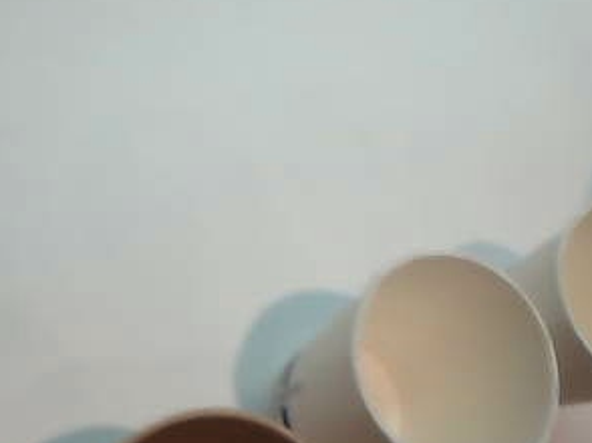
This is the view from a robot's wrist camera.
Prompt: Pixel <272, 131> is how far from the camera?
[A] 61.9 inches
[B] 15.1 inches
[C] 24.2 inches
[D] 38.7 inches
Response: [B]

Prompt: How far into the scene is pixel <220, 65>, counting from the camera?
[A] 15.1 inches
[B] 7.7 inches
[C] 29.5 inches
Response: [A]

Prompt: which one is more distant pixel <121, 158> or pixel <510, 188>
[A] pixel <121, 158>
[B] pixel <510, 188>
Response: [B]

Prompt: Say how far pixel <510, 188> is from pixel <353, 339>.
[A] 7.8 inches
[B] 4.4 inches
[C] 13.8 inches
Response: [A]

